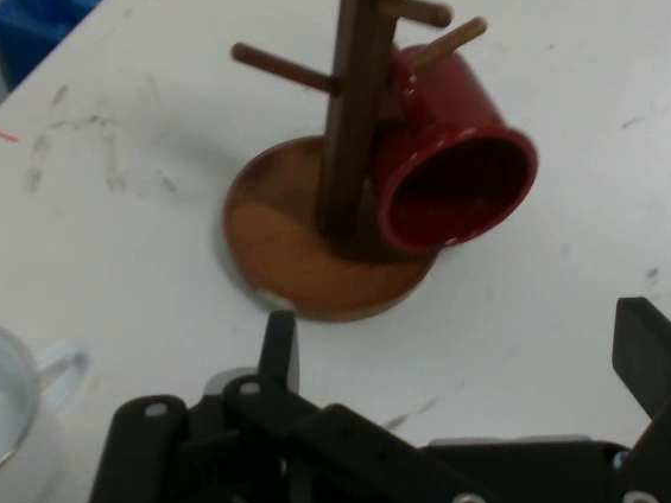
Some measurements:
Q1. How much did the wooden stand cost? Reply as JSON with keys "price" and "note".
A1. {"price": null, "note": "can't tell the price from the photo"}

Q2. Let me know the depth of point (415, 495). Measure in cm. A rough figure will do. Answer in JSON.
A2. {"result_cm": 10}

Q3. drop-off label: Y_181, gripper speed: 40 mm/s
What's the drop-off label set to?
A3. It's Y_181

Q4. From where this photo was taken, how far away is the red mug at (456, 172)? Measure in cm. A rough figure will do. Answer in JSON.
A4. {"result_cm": 46}

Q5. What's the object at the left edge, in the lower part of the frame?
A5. A white mug

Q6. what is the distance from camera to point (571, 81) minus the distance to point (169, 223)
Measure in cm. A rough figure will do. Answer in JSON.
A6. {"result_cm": 14}

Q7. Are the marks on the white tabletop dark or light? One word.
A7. Dark

